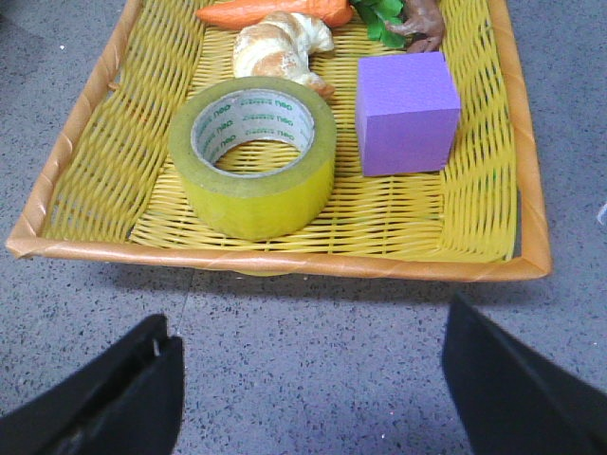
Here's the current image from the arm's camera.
What is the projected distance from the fingertips to the purple block along the approach direction? (in m) A rough figure will do.
=> Roughly 0.21 m.
I need the distance between the fingertips and the yellow basket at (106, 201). (in m) A rough figure will do.
=> Roughly 0.24 m.
how far the yellow-green tape roll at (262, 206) from gripper fingers
(in m) A rough figure will do.
=> Roughly 0.17 m.
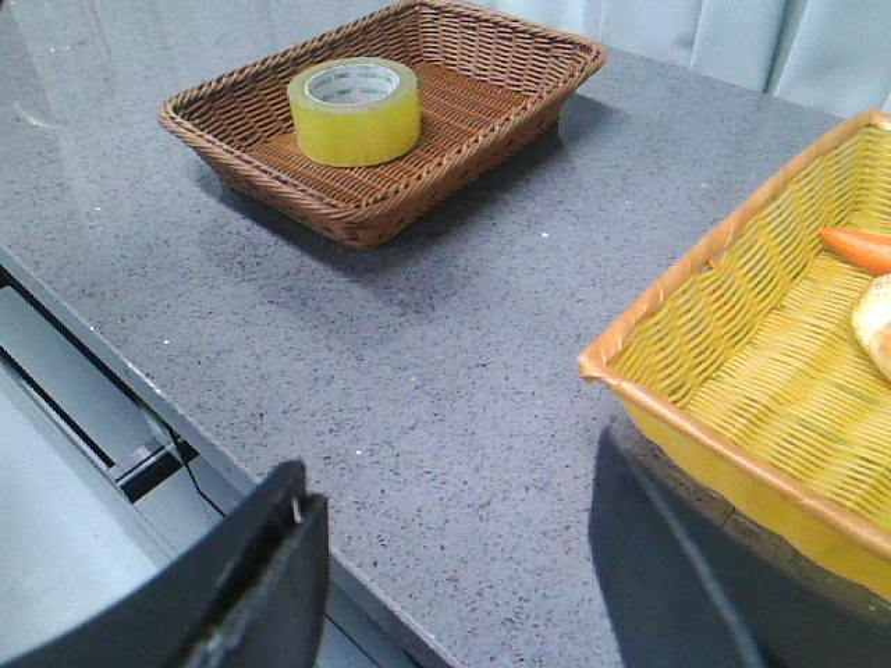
What is the projected distance from the fingertips to the yellow basket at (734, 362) along the approach direction? (in m) A rough figure will do.
=> Roughly 0.29 m.
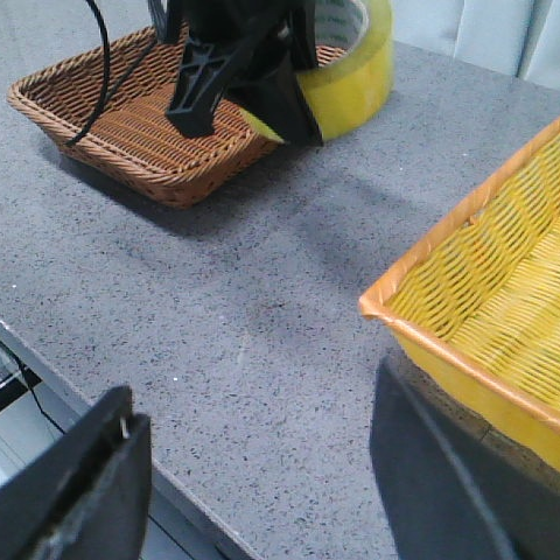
What is the projected distance from the fingertips to the yellow basket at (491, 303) along the approach direction? (in m) A rough figure will do.
=> Roughly 0.29 m.
